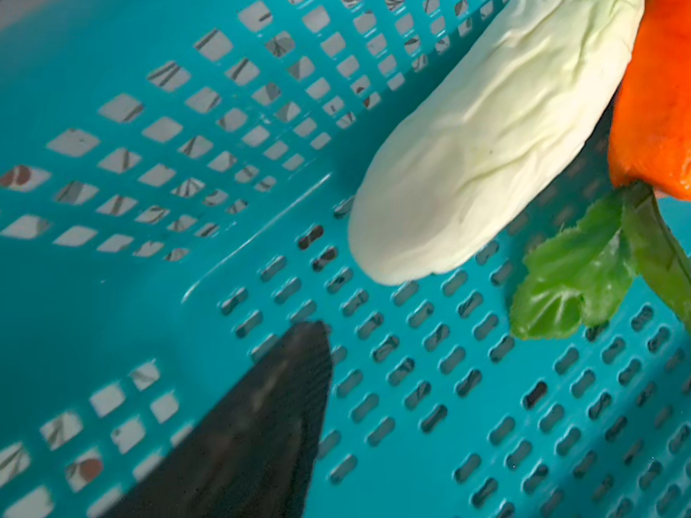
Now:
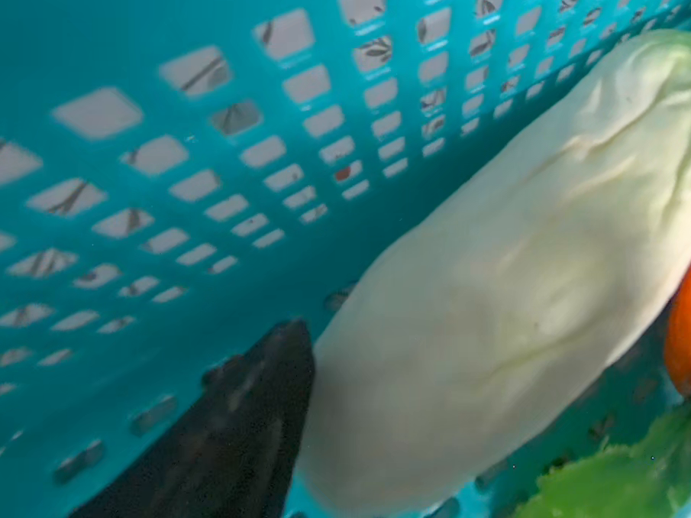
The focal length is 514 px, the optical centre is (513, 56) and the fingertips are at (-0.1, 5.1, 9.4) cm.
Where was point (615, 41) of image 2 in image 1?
out of view
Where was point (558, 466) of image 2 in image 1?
[534, 247]
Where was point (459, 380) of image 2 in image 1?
[445, 191]
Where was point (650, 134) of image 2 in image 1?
[560, 21]
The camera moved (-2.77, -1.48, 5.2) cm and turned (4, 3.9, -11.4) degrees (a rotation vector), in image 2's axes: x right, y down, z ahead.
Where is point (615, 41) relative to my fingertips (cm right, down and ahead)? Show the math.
Same point in image 1: out of view, so can't triangulate
Depth ~ 14.0 cm
Right of the camera = (x - centre x) * depth / focal length = (615 - 513) * 14.0 / 514 = 2.8 cm
Down from the camera = (y - centre y) * depth / focal length = (41 - 56) * 14.0 / 514 = -0.4 cm
From the fingertips = (right, down, depth) - fingertips = (2.8, -0.4, 14.0) - (-0.1, 5.1, 9.4) = (2.9, -5.5, 4.6) cm
If I closed now, would that point be between the fingertips? no
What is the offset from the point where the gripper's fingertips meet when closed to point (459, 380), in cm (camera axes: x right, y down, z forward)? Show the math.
Same point in image 1: (445, 191)
Lens distortion: small
Without the rotation = (445, 191) rotated by (-4, -3.9, 11.4) degrees = (377, 212)
Parallax in y = 212 - 380 = -168 px
Pixels from centre = 212 - 56 = 156 px
Depth = (focal length * move down - pixels from centre * move ahead) / parallax = (514 * (-1.48) - 156 * 5.2) / (-168) = (-760.72 - 811.2) / (-168) = -1571.92 / (-168) = 9.4 cm
Right of the camera ~ -1.0 cm
Down from the camera ~ 5.5 cm
From the fingertips = (right, down, depth) - fingertips = (-1.0, 5.5, 9.4) - (-0.1, 5.1, 9.4) = (-0.9, 0.4, 0.0) cm
If I closed now, would that point be between the fingertips? yes
